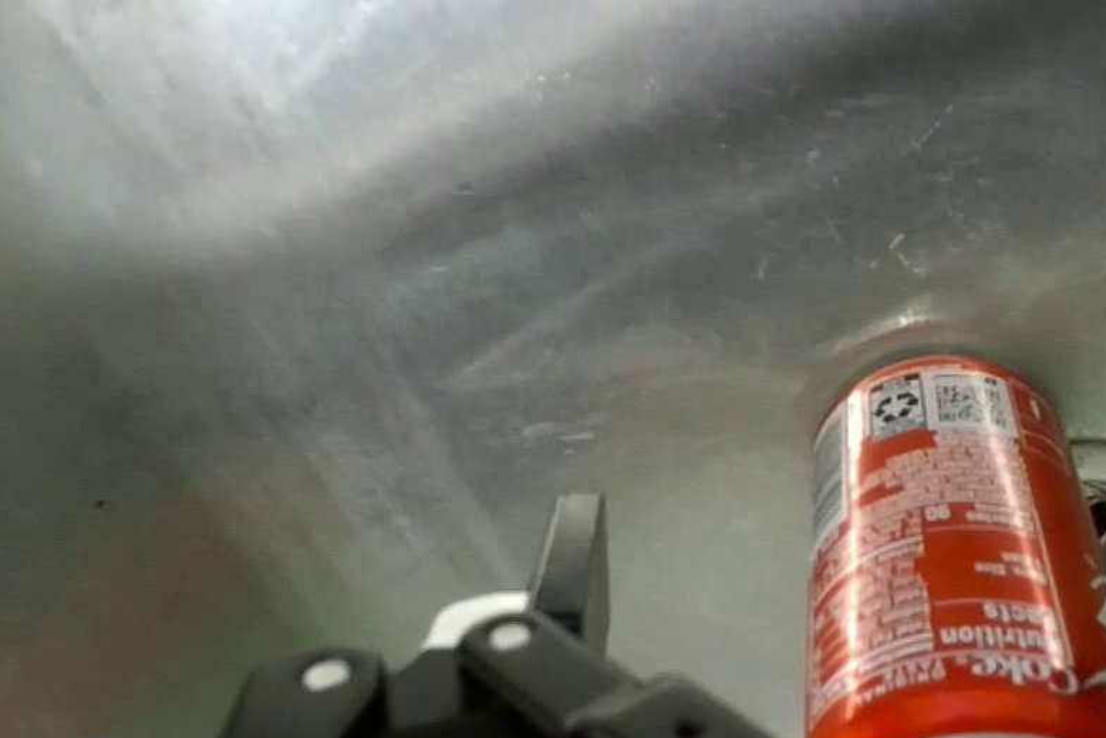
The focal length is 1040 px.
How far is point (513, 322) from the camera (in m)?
0.230
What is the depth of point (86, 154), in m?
0.211
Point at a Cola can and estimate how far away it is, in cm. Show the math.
Pixel: (957, 563)
Endpoints: (812, 564), (1101, 554)
Size in the image = √((1101 − 812)² + (564 − 554)²) = 289 px
Actual size ≈ 4.8 cm
Distance from the camera = focal length × actual size ÷ size in the image = 1040 × 4.8 ÷ 289 = 17.3 cm
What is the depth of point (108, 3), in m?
0.204
